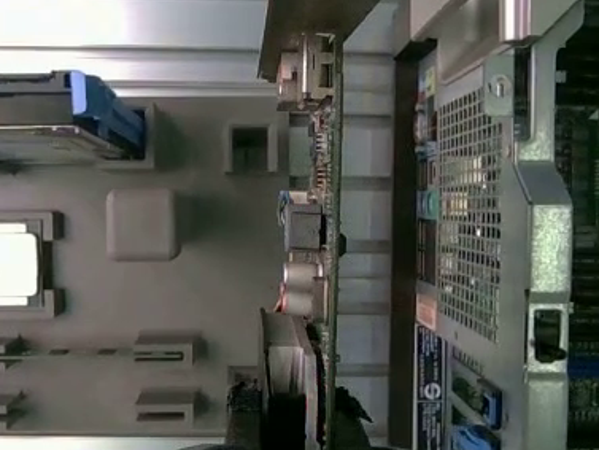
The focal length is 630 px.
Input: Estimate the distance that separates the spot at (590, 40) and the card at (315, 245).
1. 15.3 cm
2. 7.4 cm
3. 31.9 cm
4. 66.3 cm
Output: 3. 31.9 cm
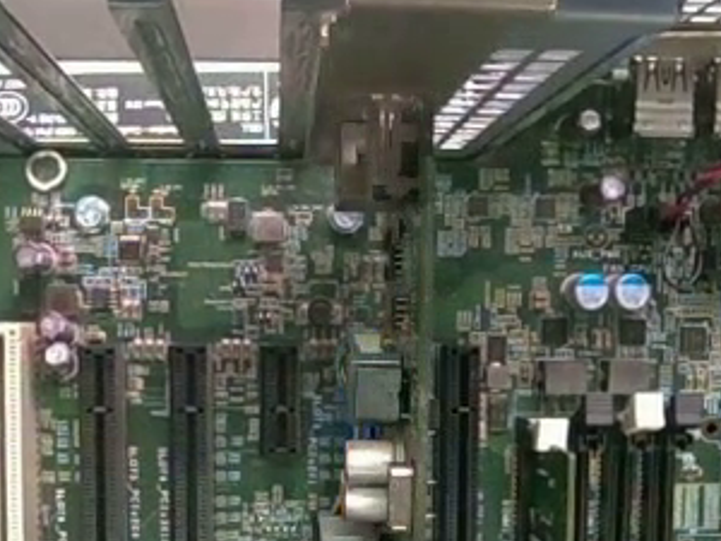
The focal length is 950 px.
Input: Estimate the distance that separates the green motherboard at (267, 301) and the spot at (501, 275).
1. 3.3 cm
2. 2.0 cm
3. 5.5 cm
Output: 3. 5.5 cm
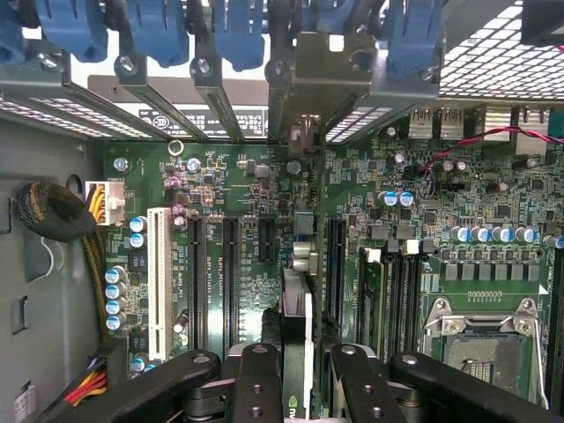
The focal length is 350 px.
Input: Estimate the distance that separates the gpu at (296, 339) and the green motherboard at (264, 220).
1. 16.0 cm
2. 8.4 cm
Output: 2. 8.4 cm
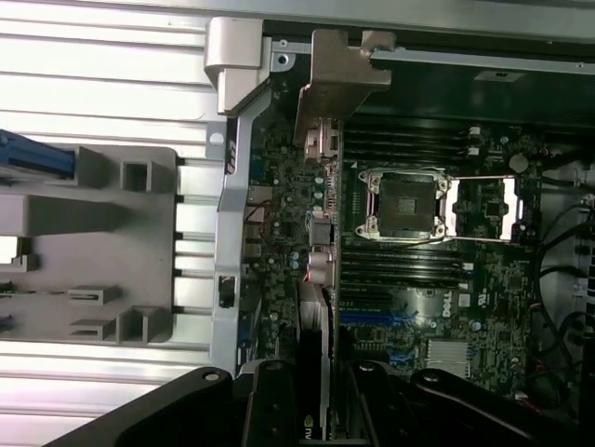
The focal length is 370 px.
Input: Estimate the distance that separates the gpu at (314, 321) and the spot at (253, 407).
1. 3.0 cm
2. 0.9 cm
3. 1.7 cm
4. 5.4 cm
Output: 4. 5.4 cm
